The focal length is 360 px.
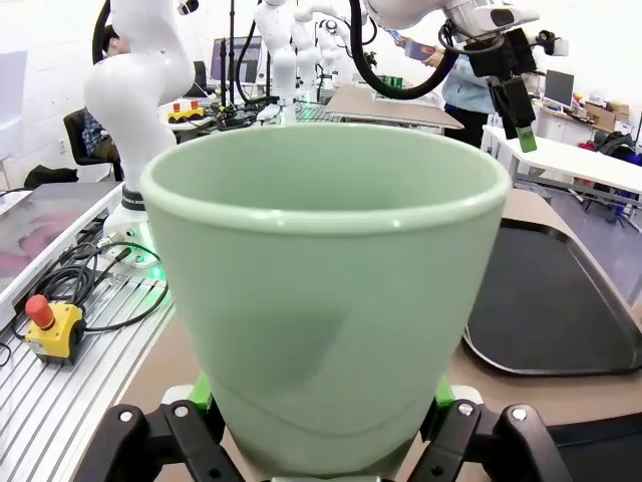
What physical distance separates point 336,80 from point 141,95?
3574 millimetres

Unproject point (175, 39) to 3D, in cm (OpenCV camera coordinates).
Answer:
(-25.9, -36.8, 52.2)

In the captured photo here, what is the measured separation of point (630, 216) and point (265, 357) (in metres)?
4.48

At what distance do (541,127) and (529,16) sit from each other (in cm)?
374.1

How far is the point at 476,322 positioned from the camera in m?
0.36

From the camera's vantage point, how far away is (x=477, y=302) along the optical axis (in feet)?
1.28

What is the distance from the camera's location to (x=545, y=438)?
0.07 m

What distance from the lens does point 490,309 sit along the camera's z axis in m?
0.38

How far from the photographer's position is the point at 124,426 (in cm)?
7.9

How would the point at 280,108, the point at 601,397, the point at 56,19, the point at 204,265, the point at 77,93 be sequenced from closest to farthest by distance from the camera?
the point at 204,265 < the point at 601,397 < the point at 280,108 < the point at 56,19 < the point at 77,93

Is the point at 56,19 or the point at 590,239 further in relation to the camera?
the point at 590,239

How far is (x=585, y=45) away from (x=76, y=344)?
510.4 centimetres

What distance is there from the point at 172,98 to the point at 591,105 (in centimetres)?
423.9

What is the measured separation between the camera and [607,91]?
3040 millimetres

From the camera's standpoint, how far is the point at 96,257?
56.0 cm

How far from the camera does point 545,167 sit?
1.01m

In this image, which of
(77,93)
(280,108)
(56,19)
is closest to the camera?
(280,108)

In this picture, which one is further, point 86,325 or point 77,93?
point 77,93

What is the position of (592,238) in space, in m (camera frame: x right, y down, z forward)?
(2.323, -0.093, 2.495)

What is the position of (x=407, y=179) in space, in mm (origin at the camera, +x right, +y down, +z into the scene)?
(26, -22, 108)

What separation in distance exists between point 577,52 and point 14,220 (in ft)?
16.85

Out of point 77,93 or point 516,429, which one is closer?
point 516,429

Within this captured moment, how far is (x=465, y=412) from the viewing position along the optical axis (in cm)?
9.1
